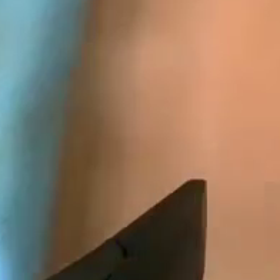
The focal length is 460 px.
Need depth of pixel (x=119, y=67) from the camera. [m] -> 0.138
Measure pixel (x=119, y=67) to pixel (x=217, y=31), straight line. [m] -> 0.032
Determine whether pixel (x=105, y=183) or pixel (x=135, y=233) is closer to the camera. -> pixel (x=135, y=233)
